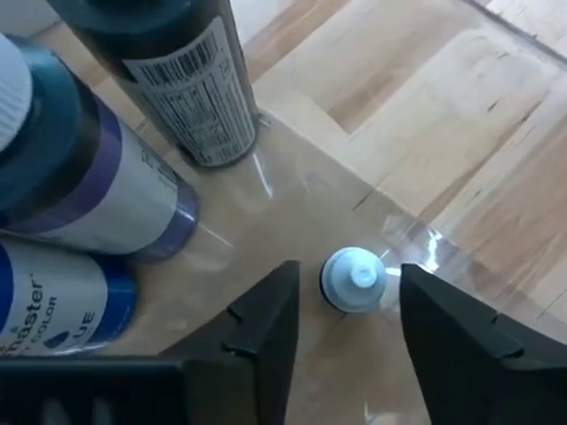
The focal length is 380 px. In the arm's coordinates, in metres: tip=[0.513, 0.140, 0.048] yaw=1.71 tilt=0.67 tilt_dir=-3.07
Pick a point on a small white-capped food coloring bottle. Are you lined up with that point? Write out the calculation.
Small white-capped food coloring bottle: pixel (354, 282)
Spot straight below the gripper: (351, 288)
Gap right in the picture ≈ 0.001 m
Gap up in the picture ≈ 0.002 m
Picture right, in the arm's axes = (cos(yaw), sin(yaw)) = (cos(1.71), sin(1.71)) = (-0.139, 0.990)
Picture up, in the arm's axes = (-sin(yaw), cos(yaw)) = (-0.990, -0.139)
Move = gap right * picture right + gap up * picture up = 0.001 * (-0.139, 0.990) + 0.002 * (-0.990, -0.139) = (-0.002, 0.001) m
Goal = tip + move = (0.513, 0.140) + (-0.002, 0.001) = (0.511, 0.141) m
Length of the move = sqrt((-0.002)^2 + 0.001^2) = 0.002 m
Lined up (within 0.02 m)? 0.002 < 0.02, so yes
